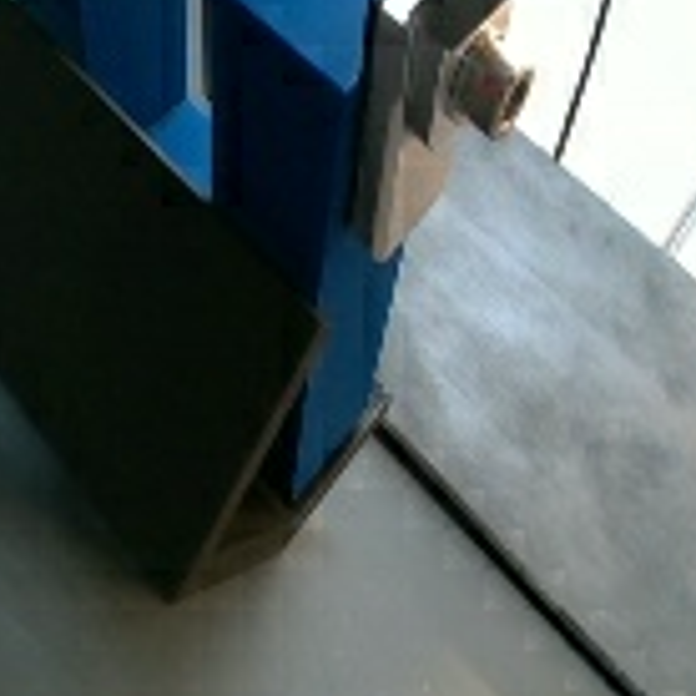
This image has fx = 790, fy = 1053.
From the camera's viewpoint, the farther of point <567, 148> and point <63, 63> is point <567, 148>.
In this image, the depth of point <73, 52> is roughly 172 mm.
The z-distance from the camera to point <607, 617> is 353 mm.
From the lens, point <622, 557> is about 369 mm away.
